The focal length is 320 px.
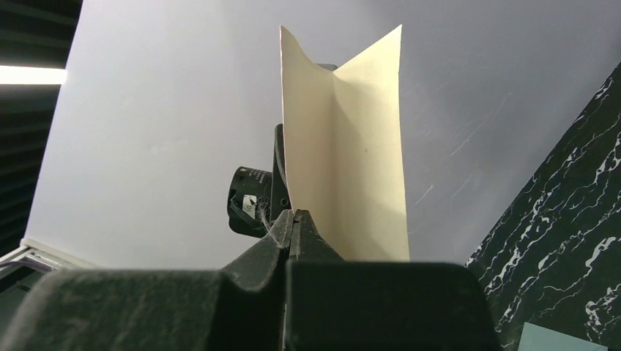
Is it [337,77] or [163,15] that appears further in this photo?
[163,15]

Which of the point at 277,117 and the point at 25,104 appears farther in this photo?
the point at 25,104

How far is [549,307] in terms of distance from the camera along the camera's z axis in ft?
1.52

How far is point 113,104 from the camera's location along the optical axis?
0.67 metres

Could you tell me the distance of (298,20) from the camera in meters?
0.60

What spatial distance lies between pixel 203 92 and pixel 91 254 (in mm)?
514

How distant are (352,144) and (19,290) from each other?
12.185 feet

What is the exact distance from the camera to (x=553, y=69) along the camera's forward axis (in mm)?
601

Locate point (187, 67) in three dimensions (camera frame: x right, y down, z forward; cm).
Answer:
(-25.1, -22.5, 64.0)

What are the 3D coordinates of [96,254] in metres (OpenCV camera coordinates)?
(-0.541, 0.192, 0.792)

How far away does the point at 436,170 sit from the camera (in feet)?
2.20

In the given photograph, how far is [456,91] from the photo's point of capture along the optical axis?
0.62 meters

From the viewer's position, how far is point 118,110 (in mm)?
676

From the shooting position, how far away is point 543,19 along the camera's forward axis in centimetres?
57.8

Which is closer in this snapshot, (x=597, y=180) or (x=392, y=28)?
(x=597, y=180)

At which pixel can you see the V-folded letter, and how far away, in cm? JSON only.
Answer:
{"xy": [351, 161], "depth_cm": 17.8}

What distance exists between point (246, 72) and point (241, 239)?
0.38 metres

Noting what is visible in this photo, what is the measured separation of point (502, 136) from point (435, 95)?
166 mm
